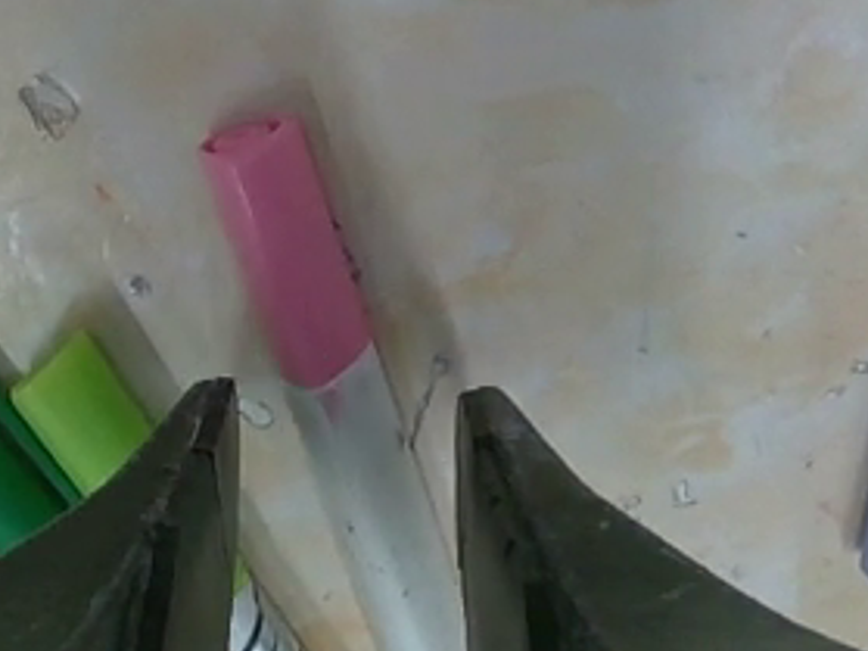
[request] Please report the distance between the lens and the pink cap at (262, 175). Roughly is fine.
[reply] 14 cm.
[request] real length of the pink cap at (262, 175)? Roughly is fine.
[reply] 3 cm.
